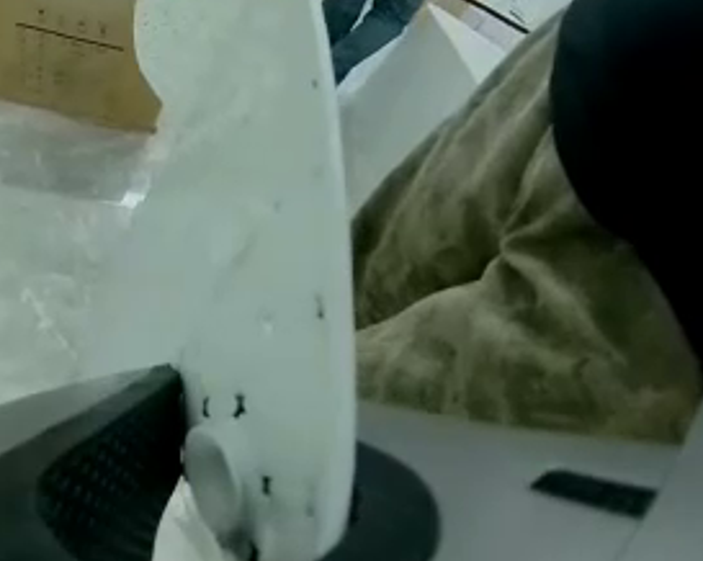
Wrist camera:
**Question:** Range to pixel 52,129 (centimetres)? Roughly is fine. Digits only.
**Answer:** 84

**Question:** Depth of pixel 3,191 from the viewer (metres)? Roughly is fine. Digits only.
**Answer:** 0.71

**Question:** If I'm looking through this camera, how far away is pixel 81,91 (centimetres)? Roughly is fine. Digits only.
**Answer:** 82

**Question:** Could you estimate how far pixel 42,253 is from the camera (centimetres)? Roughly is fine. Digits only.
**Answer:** 75

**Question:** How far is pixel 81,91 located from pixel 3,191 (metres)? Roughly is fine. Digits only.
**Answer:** 0.38

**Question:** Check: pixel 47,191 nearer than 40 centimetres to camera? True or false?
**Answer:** false

